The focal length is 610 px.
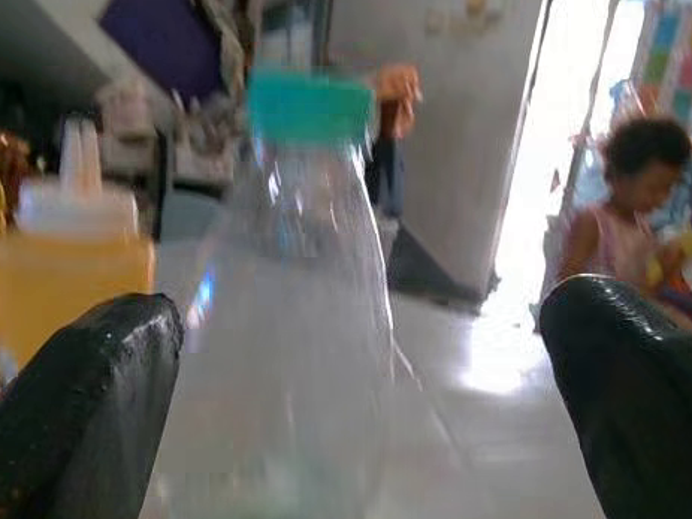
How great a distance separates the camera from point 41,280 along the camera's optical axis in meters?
0.185

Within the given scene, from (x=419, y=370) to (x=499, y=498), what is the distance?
177 millimetres

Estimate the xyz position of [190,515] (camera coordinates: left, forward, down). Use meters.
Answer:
(0.037, 0.139, 0.060)

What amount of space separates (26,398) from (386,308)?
0.095 metres

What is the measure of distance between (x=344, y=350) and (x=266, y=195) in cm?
4.0

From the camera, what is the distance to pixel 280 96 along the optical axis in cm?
13.8

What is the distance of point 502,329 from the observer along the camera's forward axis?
2.125 feet

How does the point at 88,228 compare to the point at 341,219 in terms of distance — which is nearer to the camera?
the point at 341,219

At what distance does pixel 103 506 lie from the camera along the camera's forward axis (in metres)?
0.067

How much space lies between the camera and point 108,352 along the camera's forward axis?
0.070m

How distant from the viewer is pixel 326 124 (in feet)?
0.451

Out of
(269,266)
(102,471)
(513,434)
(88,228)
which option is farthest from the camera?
(513,434)

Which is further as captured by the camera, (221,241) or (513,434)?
(513,434)

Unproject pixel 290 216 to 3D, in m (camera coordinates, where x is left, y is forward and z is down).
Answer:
(0.013, 0.137, -0.010)

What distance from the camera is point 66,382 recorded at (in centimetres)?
6.4

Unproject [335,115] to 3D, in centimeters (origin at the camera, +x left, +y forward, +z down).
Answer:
(0.2, 13.7, -3.3)

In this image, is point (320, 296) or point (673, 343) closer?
point (673, 343)

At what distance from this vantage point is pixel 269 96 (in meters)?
0.139

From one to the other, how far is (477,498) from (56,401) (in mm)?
330

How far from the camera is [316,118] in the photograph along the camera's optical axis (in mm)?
137

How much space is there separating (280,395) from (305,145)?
57 millimetres

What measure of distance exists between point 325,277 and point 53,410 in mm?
81

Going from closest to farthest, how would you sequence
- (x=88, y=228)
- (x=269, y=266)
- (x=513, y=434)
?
(x=269, y=266) < (x=88, y=228) < (x=513, y=434)
